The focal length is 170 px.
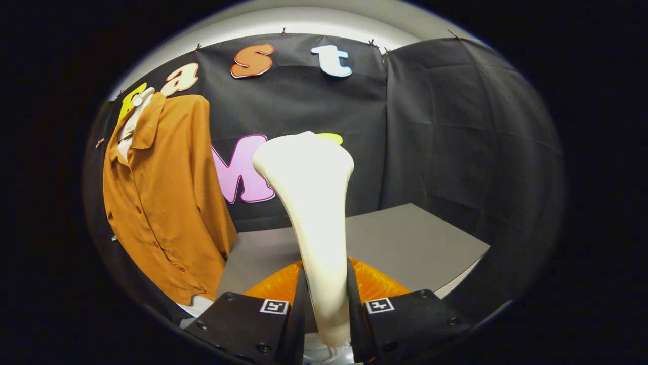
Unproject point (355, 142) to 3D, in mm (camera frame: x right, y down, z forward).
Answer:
(138, -265, 780)

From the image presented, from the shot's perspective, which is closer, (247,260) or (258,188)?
(247,260)

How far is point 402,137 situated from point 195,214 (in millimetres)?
909

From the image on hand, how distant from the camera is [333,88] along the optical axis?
0.649m

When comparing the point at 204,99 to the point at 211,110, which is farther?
the point at 211,110

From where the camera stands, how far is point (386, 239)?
32.3 centimetres

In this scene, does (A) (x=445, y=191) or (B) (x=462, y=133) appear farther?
(A) (x=445, y=191)

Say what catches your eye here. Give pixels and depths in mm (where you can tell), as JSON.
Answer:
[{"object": "cream plastic garment steamer", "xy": [311, 203], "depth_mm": 117}, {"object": "grey table", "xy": [405, 243], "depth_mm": 296}, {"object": "orange button-front shirt", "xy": [164, 203]}]

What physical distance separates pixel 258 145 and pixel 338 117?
0.390 meters

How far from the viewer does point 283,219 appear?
76.1 centimetres

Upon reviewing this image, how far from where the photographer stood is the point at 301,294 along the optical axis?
83mm

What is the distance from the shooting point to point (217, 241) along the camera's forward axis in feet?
0.886

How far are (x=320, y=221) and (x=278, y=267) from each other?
0.217 metres

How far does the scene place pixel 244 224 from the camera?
702mm

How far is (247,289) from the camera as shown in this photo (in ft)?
0.662

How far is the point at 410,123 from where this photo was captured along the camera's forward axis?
0.710 m

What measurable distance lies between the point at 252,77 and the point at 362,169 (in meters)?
0.761

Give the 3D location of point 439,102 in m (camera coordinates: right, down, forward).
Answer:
(0.503, -0.447, 0.513)
